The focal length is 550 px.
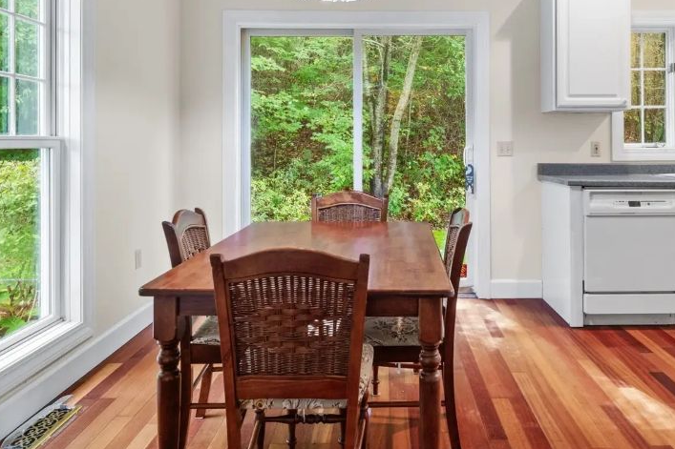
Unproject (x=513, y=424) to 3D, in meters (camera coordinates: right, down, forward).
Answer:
(0.72, 0.80, 2.25)

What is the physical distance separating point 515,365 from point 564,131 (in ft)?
6.14

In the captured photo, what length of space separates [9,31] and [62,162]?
25.0 inches

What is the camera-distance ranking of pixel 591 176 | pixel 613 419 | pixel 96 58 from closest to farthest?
pixel 613 419
pixel 96 58
pixel 591 176

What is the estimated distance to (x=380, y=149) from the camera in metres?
4.17

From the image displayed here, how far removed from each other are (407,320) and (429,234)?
490mm

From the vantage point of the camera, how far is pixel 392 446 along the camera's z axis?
2131 mm

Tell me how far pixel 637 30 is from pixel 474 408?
10.0 ft

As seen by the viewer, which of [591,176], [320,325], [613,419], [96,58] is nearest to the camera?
[320,325]

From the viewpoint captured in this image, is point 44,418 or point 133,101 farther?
point 133,101

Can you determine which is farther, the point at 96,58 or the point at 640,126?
the point at 640,126

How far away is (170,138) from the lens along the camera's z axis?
13.0ft

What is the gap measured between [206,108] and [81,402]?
2.18m

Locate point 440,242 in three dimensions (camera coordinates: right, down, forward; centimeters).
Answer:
(84, 14, 436)

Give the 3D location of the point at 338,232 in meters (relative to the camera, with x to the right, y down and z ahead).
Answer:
(0.02, 0.03, 2.56)

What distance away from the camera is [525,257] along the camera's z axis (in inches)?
156

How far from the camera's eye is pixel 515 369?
2.79m

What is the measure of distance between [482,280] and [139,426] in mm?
2493

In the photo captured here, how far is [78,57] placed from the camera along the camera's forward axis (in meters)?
2.76

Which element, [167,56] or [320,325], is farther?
[167,56]

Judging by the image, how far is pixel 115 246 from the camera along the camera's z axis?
3.19 m

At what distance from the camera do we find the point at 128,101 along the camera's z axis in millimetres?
3267

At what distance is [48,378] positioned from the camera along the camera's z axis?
8.60 feet
